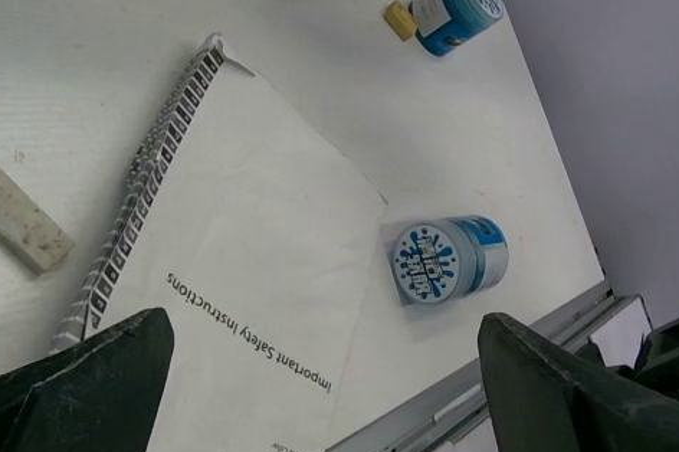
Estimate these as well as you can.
> Does the booklet sit on the left-hand side of the gripper in this picture? Write 1 for yes and 0 for no.
1
> In order to align with the eraser, should the arm translate left or right? Reply in plain English.
I'd say left.
> Along the approach vector, what's the offset from the TCP to the booklet? Reply in plain English.
11.0 centimeters along the approach axis.
> would 5.1 centimeters of forward travel leave the gripper short of the eraser
Write 1 for yes and 0 for no.
1
